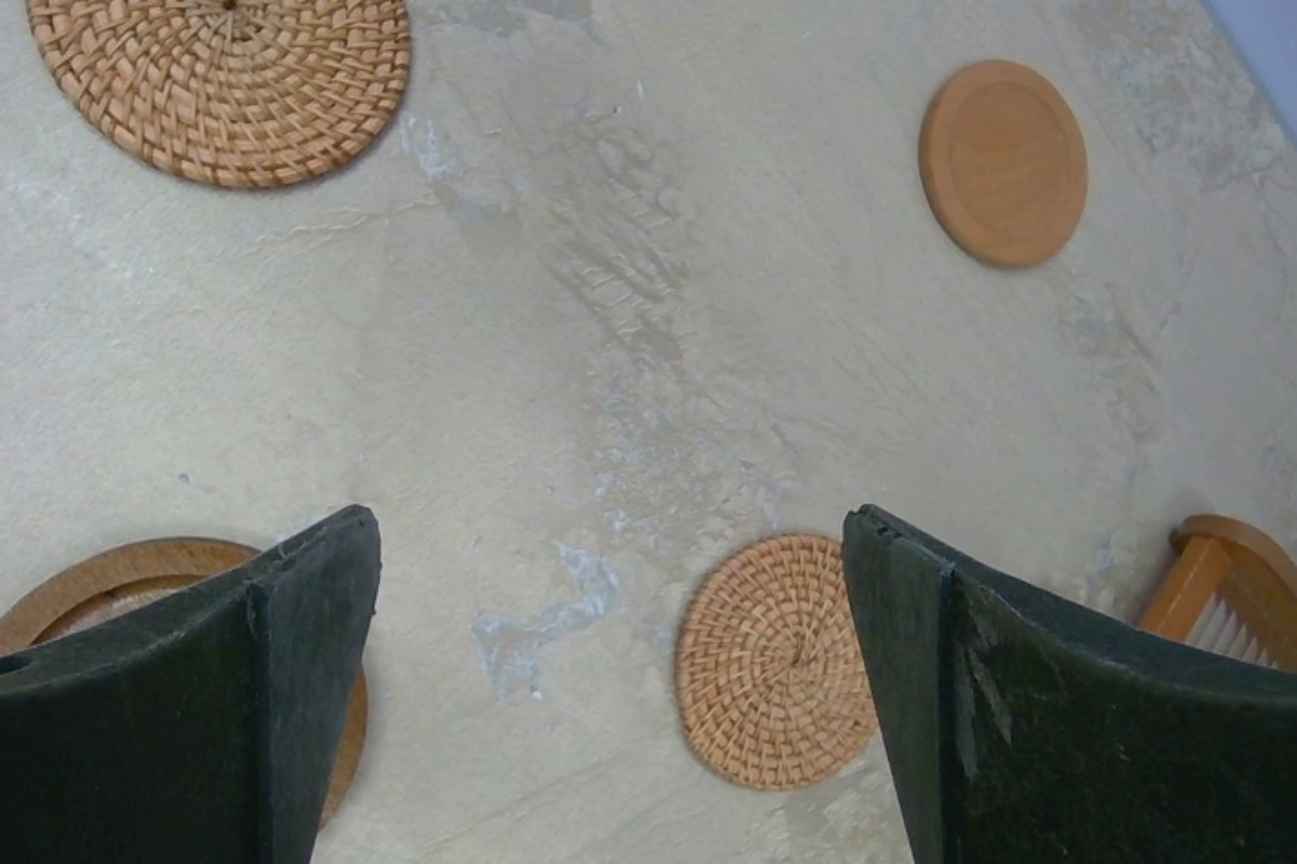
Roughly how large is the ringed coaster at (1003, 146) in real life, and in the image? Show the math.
Actual span ≈ 9.0 cm
Edges: (1003, 60), (1003, 266)
Span in pixels = 266 − 60 = 206 px
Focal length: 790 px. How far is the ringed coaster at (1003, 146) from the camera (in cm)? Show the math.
Distance = focal length × actual span / span in pixels = 790 × 9.0 / 206 = 34.5 cm
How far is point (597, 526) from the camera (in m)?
0.285
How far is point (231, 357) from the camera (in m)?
0.246
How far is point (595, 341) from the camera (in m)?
0.286
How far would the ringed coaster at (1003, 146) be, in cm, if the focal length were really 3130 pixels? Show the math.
Distance = focal length × actual span / span in pixels = 3130 × 9.0 / 206 = 136.7 cm
